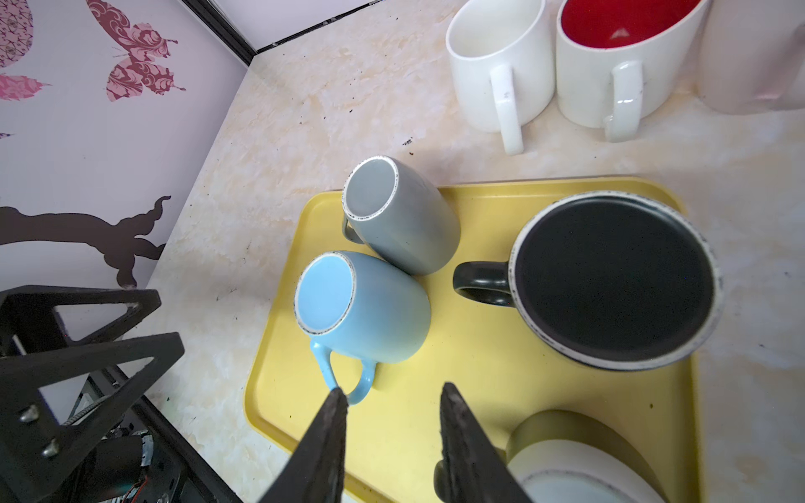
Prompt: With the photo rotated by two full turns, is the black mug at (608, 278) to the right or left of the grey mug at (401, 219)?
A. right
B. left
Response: A.

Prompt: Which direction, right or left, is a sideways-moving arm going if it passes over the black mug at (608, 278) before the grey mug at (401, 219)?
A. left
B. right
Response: A.

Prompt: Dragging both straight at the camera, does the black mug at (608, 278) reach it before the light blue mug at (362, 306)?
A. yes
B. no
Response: A.

